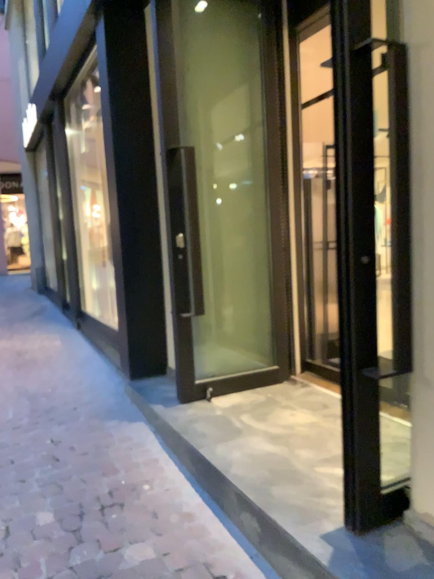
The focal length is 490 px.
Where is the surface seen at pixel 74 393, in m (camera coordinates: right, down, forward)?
(-1.02, 0.80, 3.50)

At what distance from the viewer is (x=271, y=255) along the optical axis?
11.0 feet

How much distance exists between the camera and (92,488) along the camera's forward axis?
7.58 feet

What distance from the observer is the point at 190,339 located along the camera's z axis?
304 centimetres

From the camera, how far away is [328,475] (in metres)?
1.98

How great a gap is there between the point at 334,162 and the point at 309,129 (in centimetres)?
190

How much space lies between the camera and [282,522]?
1.71 metres

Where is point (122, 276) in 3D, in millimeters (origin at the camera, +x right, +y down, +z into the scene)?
(-672, -52, 3480)

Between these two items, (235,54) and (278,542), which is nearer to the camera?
(278,542)

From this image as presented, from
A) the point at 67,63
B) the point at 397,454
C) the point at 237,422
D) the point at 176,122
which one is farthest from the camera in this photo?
the point at 67,63

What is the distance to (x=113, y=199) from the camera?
11.3 ft

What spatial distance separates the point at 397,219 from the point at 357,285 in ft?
0.77

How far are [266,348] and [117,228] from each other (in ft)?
4.45

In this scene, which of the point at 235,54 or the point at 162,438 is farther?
the point at 235,54

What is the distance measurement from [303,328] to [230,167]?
3.78 ft

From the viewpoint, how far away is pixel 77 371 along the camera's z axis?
401 centimetres

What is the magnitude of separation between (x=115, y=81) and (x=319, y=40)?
1423 millimetres

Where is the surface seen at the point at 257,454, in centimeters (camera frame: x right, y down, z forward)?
(19, 78, 222)

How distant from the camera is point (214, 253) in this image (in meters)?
3.20

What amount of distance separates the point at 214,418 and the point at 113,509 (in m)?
0.75

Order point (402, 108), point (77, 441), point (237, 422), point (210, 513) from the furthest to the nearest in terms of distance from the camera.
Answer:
point (77, 441), point (237, 422), point (210, 513), point (402, 108)

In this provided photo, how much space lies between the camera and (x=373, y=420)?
158cm
